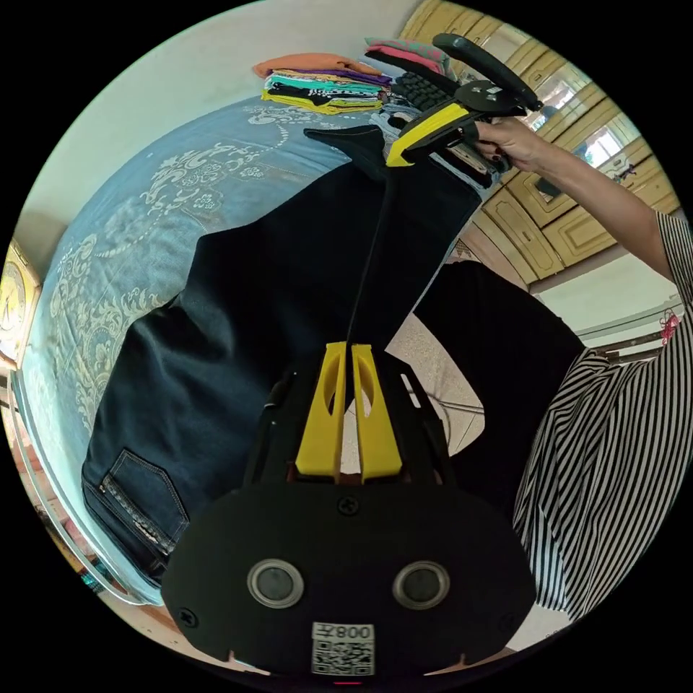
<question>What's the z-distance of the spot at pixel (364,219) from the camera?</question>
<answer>About 12.7 in from the camera.</answer>
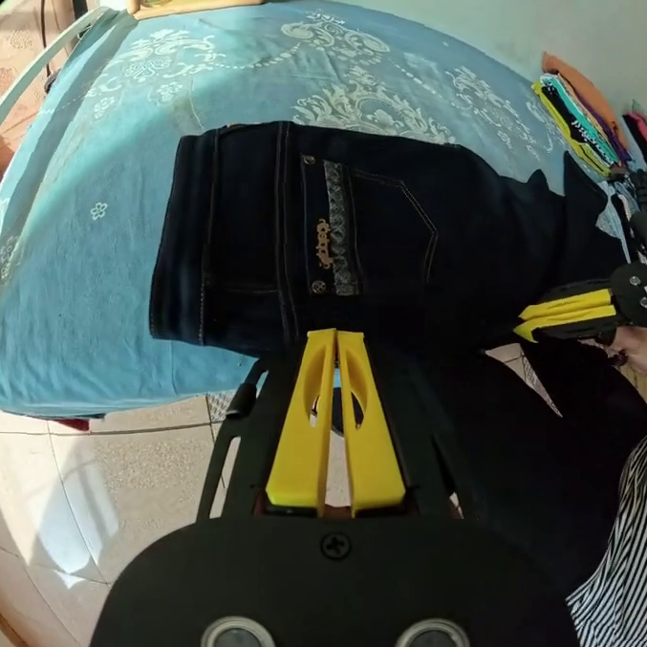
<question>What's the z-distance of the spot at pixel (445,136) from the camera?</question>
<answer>About 16.5 in from the camera.</answer>
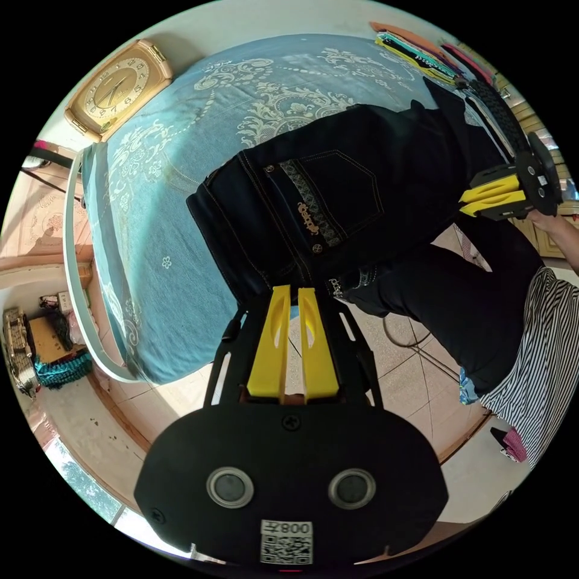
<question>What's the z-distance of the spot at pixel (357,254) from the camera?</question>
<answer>About 10.1 in from the camera.</answer>
